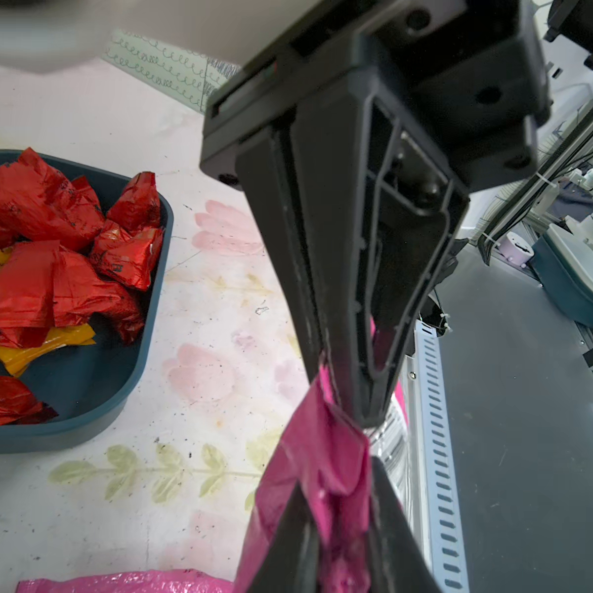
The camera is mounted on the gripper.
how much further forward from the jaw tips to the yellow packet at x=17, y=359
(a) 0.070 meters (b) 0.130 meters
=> (b)
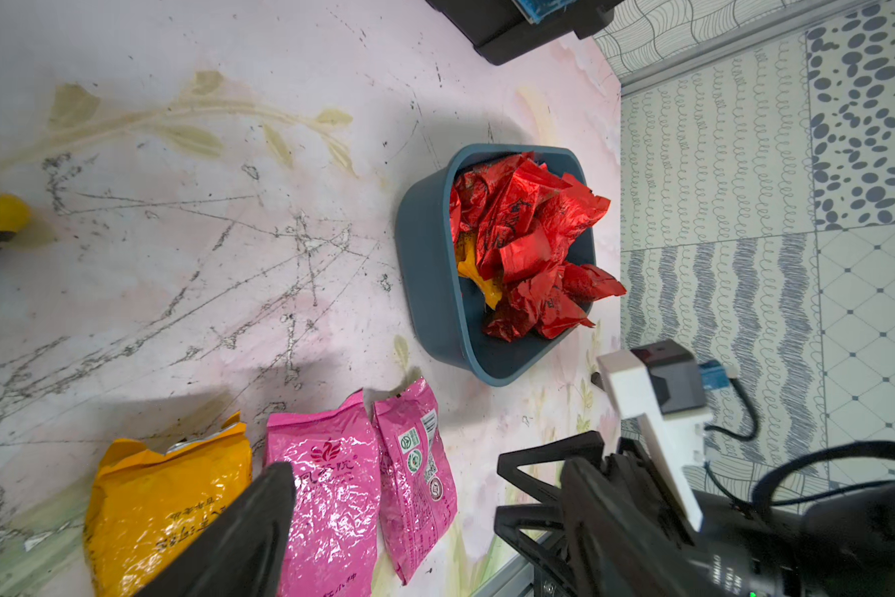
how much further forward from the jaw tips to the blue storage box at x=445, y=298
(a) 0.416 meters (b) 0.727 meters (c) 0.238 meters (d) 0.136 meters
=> (d)
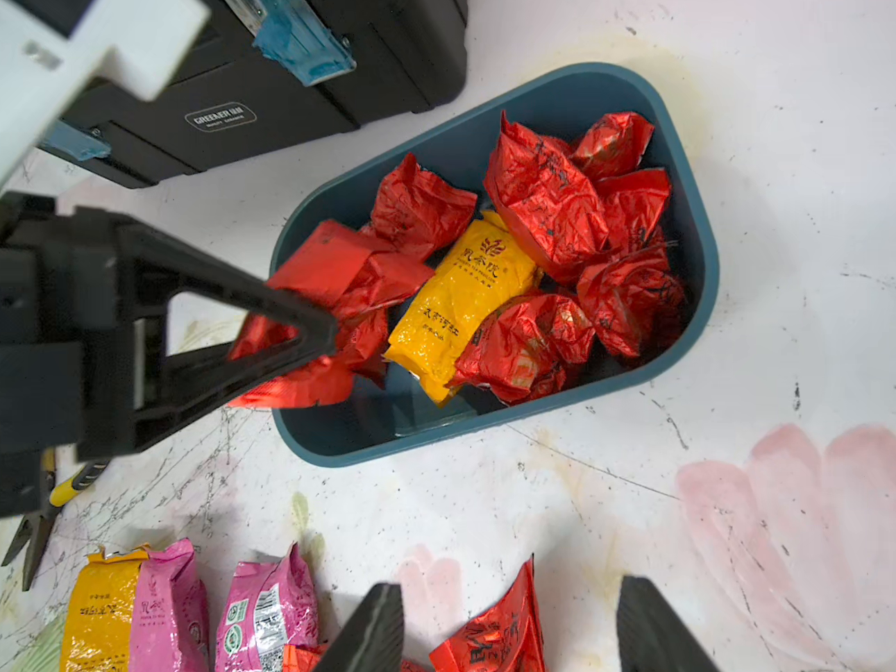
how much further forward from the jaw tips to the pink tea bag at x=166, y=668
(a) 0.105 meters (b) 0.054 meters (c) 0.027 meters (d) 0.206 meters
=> (a)
